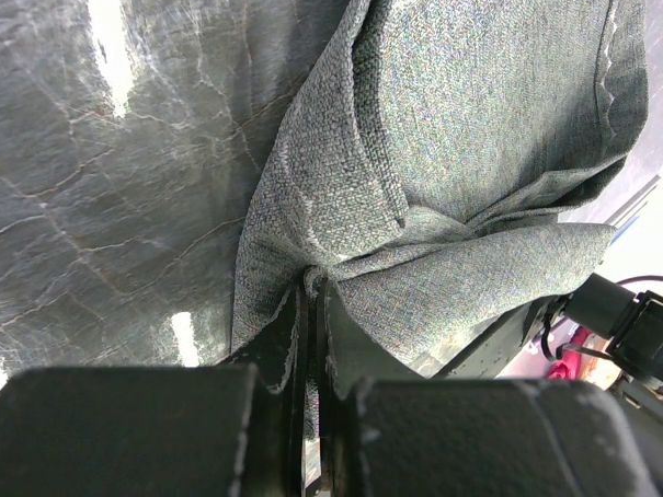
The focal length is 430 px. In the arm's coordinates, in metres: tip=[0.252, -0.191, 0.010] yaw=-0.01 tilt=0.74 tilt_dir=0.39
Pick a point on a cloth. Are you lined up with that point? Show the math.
Cloth: pixel (469, 107)
Where the gripper would land if it went straight down: (303, 281)
Gap right in the image ≈ 0.085 m
Gap up in the image ≈ 0.045 m
Image right, in the arm's axes = (cos(yaw), sin(yaw)) = (cos(-0.01), sin(-0.01)) = (1.000, -0.010)
Image up, in the arm's axes = (-sin(yaw), cos(yaw)) = (0.010, 1.000)
Move = gap right · image right + gap up · image up = 0.085 · (1.000, -0.010) + 0.045 · (0.010, 1.000) = (0.085, 0.044) m
Goal = tip + move = (0.252, -0.191) + (0.085, 0.044) = (0.337, -0.147) m
Length of the move = √(0.085² + 0.044²) = 0.096 m
Lined up (within 0.02 m)? 0.096 ≥ 0.02, so no
